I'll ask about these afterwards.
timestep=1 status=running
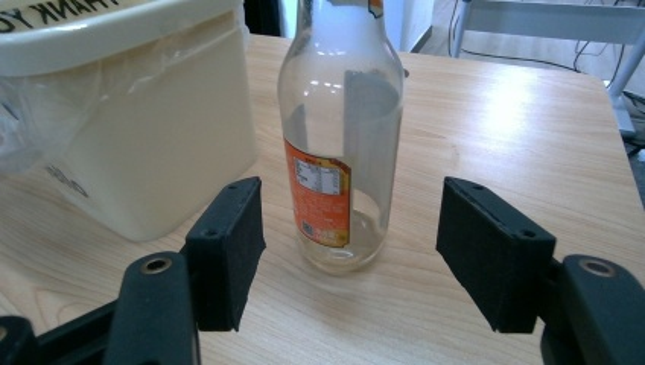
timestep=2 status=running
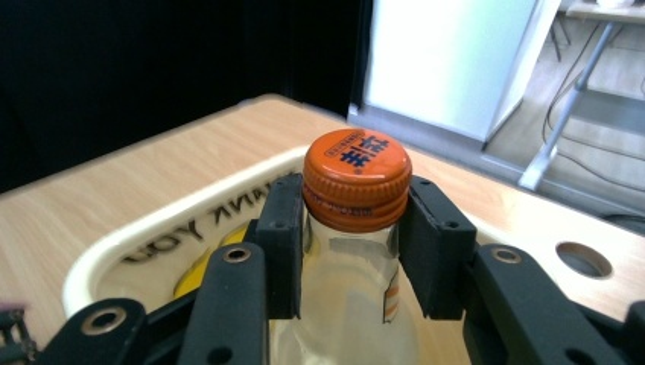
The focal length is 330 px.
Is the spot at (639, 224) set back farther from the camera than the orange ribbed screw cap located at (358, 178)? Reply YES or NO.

YES

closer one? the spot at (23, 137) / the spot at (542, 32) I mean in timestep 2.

spot at (23, 137)

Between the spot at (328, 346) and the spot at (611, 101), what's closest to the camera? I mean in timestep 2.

spot at (328, 346)

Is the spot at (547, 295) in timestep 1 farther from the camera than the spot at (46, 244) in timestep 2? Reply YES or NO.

NO

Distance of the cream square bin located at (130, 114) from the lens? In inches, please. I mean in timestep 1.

7.6

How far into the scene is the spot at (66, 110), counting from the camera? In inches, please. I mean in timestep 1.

6.7

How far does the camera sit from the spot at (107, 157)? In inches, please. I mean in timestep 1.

7.7

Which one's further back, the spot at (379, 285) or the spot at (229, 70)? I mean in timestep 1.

spot at (229, 70)

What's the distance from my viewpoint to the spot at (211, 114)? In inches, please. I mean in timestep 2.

56.0

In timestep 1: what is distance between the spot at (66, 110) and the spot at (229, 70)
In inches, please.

4.3

